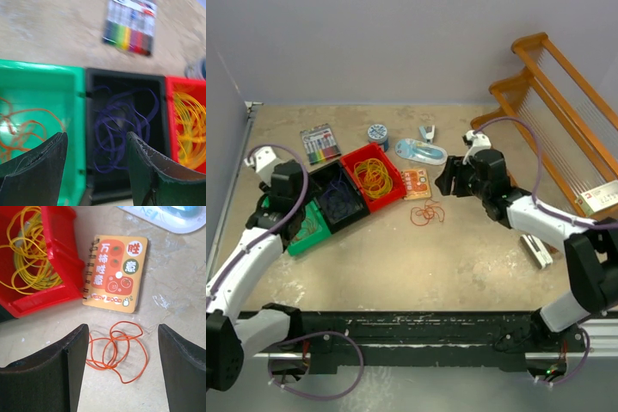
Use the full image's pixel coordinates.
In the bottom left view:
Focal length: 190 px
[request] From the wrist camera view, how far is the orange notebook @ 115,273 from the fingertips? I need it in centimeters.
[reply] 13.3
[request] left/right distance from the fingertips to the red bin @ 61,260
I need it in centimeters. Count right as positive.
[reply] -7.6
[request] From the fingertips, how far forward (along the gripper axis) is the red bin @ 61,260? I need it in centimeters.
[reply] 11.3
